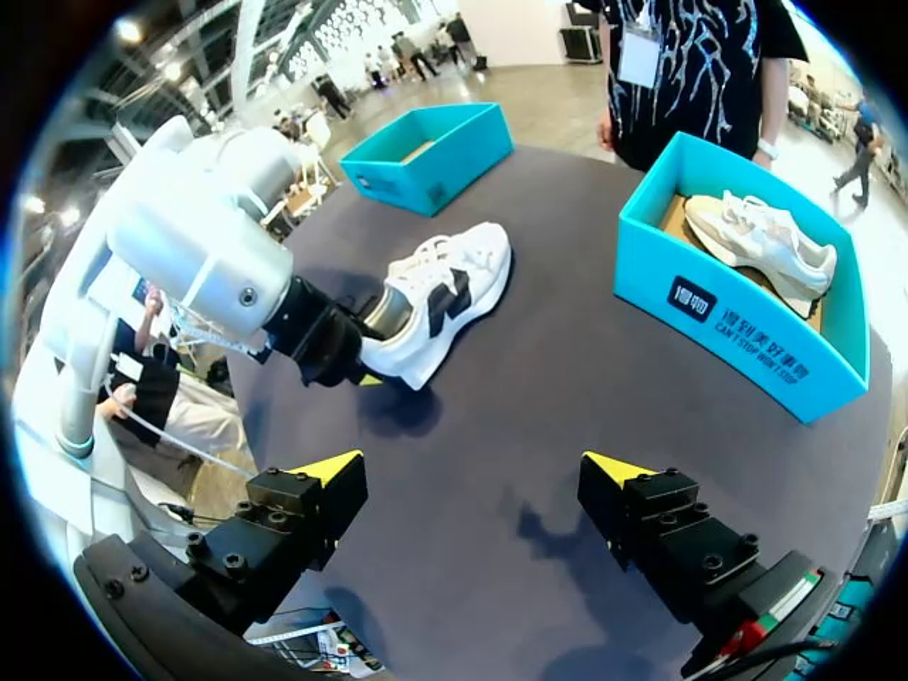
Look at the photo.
Prompt: Quick check: the shoe located at [449, 284] wider than 290 mm? True or false?
Response: false

Prompt: From this vantage point, how far off is the shoe located at [449, 284]?
Response: about 379 mm

Prompt: Let me check the distance from the shoe located at [449, 284] to the teal shoebox located at [707, 312].
Response: about 322 mm

